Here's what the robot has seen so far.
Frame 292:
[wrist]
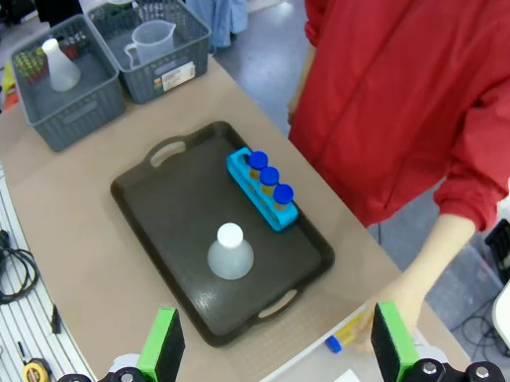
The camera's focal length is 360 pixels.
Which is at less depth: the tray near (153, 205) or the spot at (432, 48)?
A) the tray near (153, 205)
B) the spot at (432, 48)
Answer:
B
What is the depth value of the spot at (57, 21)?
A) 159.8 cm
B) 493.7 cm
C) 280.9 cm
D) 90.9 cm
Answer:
A
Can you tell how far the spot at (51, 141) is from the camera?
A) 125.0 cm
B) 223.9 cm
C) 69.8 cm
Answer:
C
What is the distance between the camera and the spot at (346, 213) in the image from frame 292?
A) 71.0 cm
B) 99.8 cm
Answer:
A
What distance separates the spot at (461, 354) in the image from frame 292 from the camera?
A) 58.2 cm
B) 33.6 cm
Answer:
A
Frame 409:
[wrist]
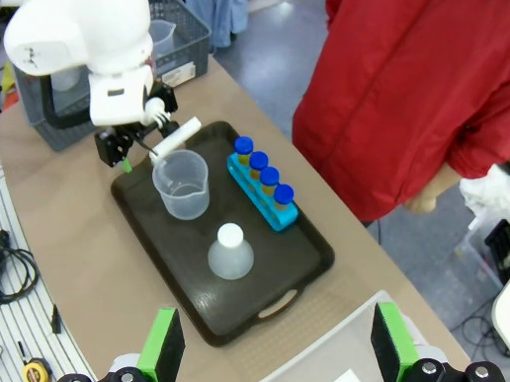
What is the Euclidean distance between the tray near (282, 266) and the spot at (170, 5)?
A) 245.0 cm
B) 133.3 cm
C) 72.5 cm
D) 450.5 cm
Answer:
C
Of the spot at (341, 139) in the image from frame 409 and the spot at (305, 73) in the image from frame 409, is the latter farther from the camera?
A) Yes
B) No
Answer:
A
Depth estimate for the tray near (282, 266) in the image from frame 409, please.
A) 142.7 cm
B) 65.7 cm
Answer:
B
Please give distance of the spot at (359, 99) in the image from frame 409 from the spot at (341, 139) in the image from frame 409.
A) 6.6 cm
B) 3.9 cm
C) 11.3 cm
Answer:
C
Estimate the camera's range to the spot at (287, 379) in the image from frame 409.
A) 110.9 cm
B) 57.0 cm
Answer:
B
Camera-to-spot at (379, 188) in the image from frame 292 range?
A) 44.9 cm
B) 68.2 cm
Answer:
B
